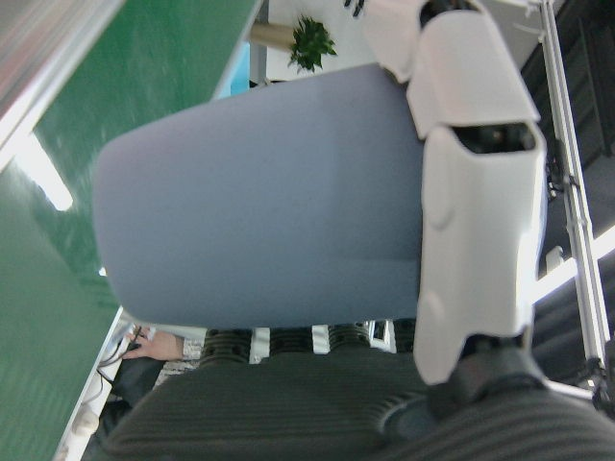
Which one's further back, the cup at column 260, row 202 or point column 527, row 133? cup at column 260, row 202
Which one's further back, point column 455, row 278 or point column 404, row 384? point column 404, row 384
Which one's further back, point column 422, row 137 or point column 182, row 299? point column 182, row 299
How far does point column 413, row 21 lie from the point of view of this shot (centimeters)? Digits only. 8.5
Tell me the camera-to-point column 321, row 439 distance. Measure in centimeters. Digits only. 8.4
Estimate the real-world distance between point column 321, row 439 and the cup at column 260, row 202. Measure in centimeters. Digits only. 5.2
